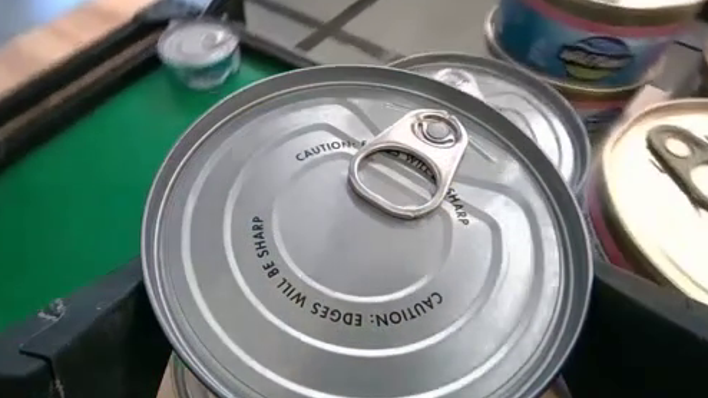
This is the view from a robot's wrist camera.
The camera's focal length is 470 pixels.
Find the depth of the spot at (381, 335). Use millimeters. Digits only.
76
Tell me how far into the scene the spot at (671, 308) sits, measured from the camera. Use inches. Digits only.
3.0
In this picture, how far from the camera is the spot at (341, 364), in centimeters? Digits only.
7.3
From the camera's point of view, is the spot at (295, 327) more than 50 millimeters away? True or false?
true
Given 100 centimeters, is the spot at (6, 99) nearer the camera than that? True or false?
true
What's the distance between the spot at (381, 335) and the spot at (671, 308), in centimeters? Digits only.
4.5
